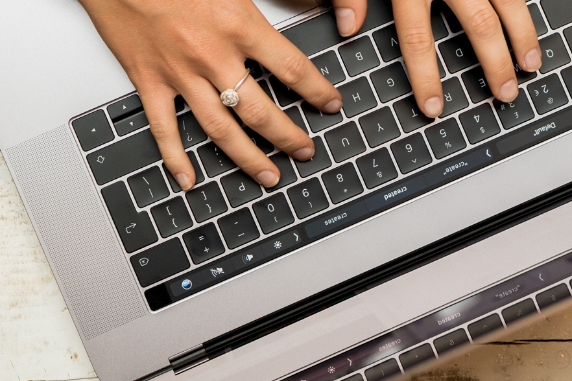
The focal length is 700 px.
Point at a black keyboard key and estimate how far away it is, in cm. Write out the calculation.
Location: (123, 157)
Opposite edges: (91, 171), (155, 143)
Apparent size = √((155 − 91)² + (171 − 143)²) = 70 px
Actual size ≈ 3.5 cm
Depth = focal length × actual size / apparent size = 700 × 3.5 / 70 = 35.0 cm
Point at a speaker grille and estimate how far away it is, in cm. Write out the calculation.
Location: (75, 233)
Opposite edges: (34, 138), (115, 326)
Apparent size = √((115 − 34)² + (326 − 138)²) = 205 px
Actual size ≈ 10.4 cm
Depth = focal length × actual size / apparent size = 700 × 10.4 / 205 = 35.5 cm
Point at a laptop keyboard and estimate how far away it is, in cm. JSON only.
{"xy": [357, 135], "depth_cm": 34.9}
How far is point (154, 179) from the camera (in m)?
0.351
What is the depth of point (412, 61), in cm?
33.9
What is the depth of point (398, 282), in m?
0.356
